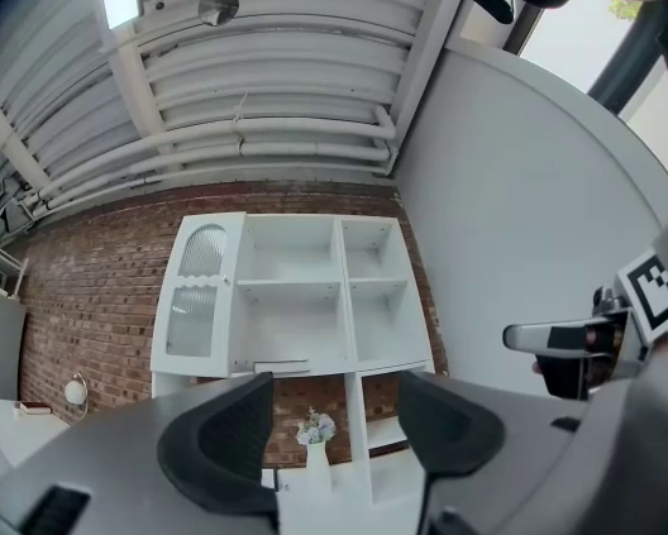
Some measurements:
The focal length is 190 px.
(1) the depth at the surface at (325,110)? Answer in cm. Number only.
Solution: 121.2
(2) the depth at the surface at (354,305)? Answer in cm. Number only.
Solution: 92.7
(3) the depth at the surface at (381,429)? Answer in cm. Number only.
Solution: 57.5
